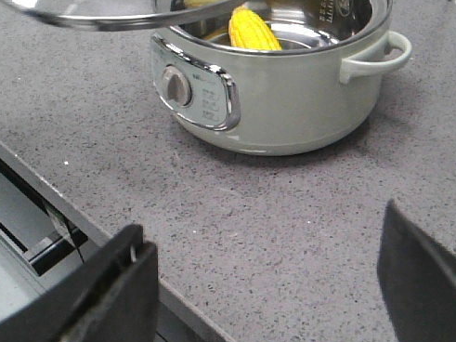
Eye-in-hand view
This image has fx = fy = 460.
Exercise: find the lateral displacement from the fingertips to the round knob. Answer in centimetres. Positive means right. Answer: -7.9
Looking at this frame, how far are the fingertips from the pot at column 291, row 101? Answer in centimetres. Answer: 29.3
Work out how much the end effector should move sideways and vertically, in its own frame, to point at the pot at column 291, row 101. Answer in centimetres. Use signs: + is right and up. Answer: 2.6, -4.8
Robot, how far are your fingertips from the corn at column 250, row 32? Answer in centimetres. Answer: 39.1
